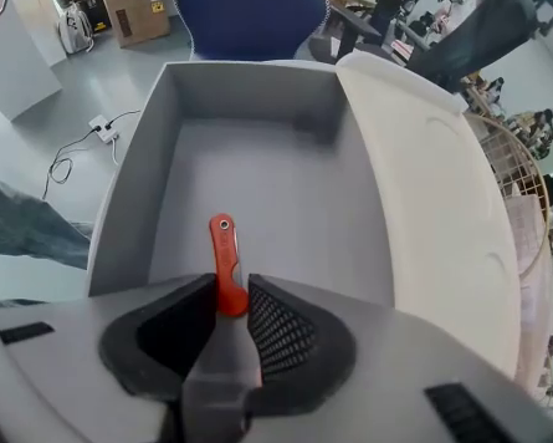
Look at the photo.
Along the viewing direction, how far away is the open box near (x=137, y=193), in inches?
3.2
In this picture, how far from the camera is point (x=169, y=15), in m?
1.027
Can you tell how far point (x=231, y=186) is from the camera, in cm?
12.2
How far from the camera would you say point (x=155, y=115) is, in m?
0.084
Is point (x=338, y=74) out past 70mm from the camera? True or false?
true
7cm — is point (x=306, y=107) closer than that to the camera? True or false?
false
